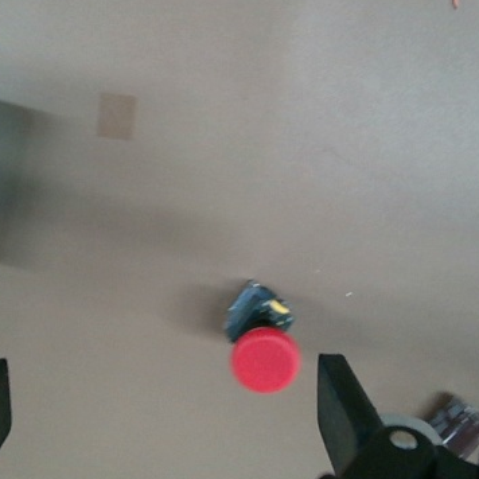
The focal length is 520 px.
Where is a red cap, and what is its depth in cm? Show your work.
Location: (265, 357)
Opposite edges: (232, 359), (299, 359)
Size in the image = 299 - 232 = 67 px
True size: about 3.8 cm
Distance = focal length * true size / size in the image = 520 * 3.8 / 67 = 29.5 cm
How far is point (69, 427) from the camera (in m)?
0.386
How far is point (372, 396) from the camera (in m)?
0.378
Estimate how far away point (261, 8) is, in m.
0.336
